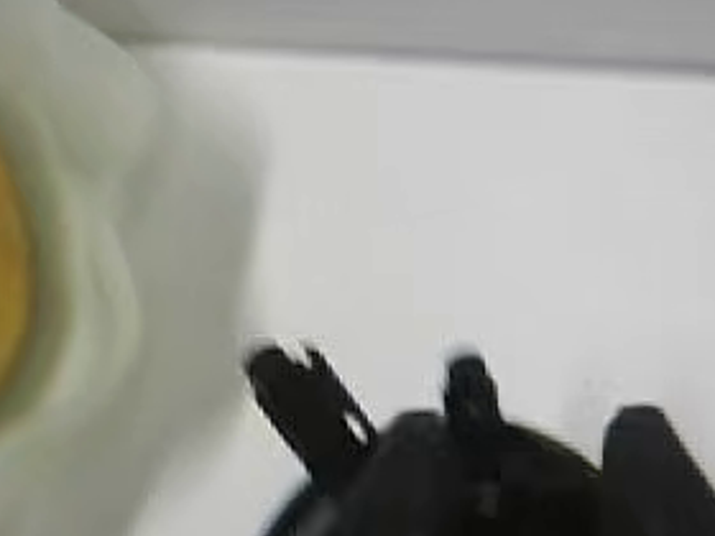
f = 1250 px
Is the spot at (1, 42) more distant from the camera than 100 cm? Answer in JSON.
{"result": false}
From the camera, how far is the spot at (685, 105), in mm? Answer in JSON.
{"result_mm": 366}
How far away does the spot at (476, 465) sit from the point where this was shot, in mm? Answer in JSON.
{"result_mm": 116}
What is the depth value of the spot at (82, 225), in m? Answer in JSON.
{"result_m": 0.414}
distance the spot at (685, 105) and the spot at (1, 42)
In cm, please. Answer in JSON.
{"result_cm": 21.6}
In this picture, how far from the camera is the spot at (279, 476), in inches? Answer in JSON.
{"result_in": 14.1}
